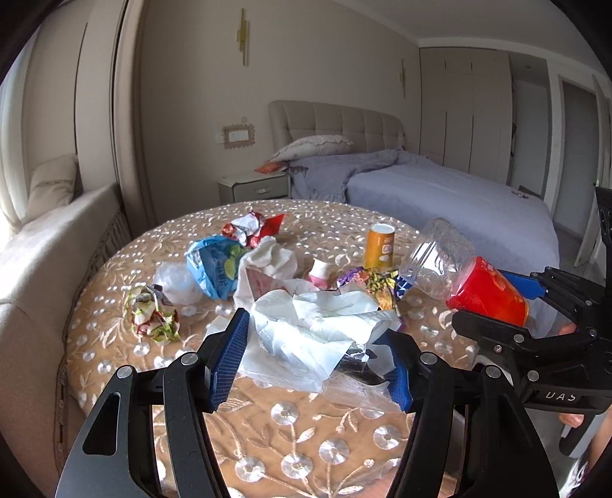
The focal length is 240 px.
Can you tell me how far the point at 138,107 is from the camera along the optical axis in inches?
38.04

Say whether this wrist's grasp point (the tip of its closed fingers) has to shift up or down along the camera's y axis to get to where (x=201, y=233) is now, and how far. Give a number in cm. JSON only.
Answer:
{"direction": "up", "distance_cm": 9.3}

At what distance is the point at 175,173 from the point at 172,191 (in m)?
0.14

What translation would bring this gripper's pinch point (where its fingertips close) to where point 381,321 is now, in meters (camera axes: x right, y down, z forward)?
(0.033, -0.006, -0.033)

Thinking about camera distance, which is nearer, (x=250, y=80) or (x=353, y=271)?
(x=353, y=271)

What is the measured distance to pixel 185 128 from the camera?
141.2cm

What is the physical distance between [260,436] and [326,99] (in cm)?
253.0

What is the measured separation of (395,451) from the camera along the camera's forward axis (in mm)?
136

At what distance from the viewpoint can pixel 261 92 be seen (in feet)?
5.33

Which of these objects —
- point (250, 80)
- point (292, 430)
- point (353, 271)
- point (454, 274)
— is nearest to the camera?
point (454, 274)

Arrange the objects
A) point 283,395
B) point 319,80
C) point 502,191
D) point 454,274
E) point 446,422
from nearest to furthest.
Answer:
point 446,422, point 454,274, point 283,395, point 502,191, point 319,80

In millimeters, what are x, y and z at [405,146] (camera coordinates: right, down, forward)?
(1433, -1612, 2943)

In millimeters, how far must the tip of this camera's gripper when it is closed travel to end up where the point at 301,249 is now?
326

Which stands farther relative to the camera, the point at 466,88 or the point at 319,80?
the point at 466,88

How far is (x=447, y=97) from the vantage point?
242.6cm

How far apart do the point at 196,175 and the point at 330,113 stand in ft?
4.57

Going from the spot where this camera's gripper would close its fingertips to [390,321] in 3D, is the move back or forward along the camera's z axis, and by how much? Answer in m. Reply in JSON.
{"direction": "back", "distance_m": 0.032}

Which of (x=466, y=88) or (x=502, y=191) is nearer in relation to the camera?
(x=502, y=191)

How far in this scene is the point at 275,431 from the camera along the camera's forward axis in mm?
163

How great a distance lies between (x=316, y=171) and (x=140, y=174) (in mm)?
1118

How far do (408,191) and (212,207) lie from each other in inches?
59.00

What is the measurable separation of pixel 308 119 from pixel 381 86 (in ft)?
4.33

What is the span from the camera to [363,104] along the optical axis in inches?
88.60

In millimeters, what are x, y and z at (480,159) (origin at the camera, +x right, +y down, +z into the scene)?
(2450, -1368, 2438)

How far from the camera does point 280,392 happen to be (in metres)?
0.20

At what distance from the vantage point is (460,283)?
0.12m

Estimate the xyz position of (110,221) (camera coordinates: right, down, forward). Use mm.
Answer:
(-811, -145, 711)
